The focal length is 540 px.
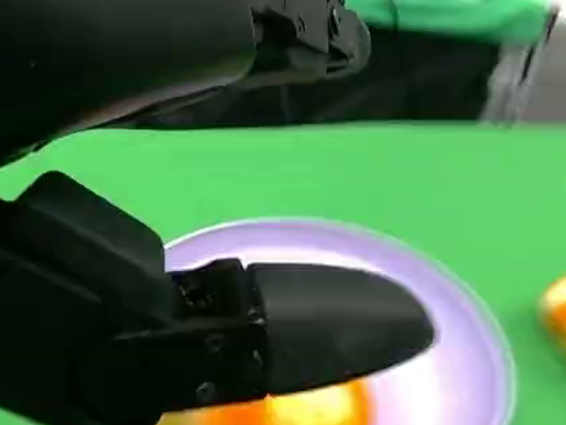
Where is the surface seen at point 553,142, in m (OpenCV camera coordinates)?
(0.285, -0.074, 0.574)

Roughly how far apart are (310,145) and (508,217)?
0.196 m

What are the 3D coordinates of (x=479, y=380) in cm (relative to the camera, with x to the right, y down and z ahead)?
(9.6, 8.2, 26.3)

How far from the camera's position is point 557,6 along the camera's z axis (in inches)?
34.57

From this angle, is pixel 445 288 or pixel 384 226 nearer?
pixel 445 288

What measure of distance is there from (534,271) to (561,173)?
0.612 ft

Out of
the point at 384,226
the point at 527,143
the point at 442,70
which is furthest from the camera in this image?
the point at 442,70

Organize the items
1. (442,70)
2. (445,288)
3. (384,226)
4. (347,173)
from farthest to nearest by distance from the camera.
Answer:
1. (442,70)
2. (347,173)
3. (384,226)
4. (445,288)

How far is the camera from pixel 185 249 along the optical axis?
0.319 m

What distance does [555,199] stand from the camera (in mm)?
456

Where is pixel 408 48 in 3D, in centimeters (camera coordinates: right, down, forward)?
(20.3, -26.7, 87.8)

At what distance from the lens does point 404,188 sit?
45.6 cm

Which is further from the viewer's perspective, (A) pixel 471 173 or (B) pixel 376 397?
(A) pixel 471 173

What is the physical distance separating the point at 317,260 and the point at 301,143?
0.211 meters

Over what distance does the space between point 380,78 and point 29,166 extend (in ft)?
2.008

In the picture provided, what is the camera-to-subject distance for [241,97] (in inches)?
35.58

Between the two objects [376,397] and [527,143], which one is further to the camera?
[527,143]

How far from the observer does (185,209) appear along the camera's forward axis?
406 millimetres

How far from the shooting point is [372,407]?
0.249 meters

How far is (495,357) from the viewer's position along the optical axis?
26.8 centimetres

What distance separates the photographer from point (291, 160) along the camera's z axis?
49.5cm

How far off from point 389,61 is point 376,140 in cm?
39.1

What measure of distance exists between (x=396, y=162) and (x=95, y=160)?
27.4 centimetres
